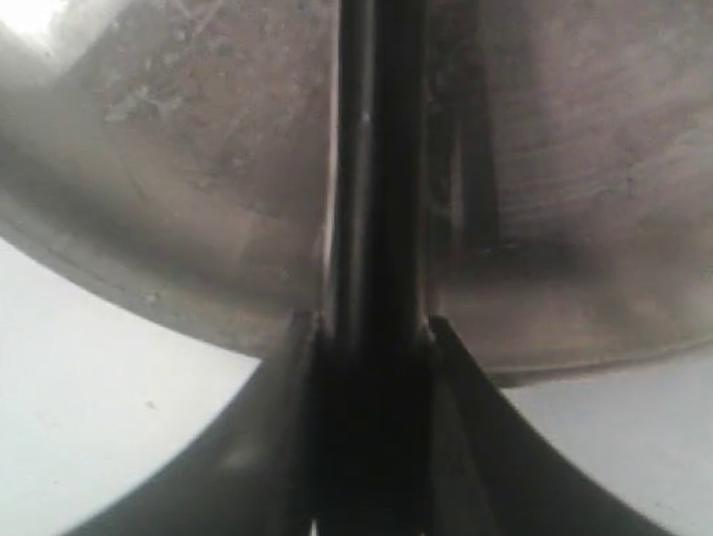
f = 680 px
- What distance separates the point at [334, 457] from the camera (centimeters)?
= 10.7
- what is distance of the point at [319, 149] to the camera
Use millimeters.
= 121
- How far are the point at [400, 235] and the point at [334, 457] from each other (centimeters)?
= 3.5
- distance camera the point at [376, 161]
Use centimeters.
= 10.6
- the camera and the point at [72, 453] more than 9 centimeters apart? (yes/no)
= yes
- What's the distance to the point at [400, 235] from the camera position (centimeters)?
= 10.7
